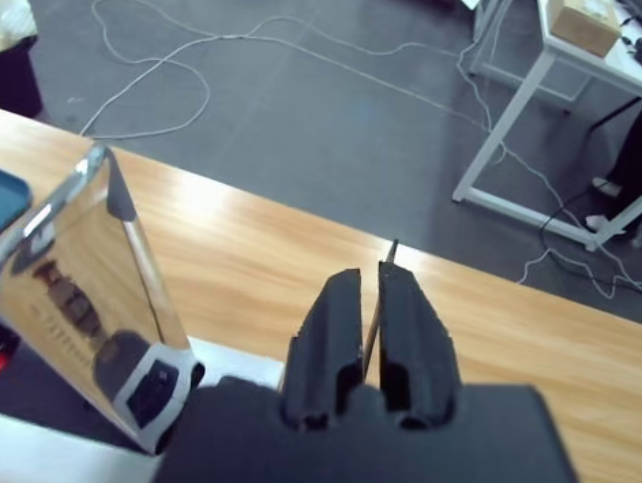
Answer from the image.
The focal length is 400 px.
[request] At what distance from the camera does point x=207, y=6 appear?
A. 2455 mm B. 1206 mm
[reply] A
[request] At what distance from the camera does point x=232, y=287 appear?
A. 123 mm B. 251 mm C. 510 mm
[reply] C
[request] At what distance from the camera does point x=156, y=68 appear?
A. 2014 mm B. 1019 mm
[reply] A
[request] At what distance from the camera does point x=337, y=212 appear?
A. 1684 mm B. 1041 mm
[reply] A
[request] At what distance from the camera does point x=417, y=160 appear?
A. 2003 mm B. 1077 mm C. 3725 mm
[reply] A
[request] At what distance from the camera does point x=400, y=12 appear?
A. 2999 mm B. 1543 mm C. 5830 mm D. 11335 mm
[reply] A
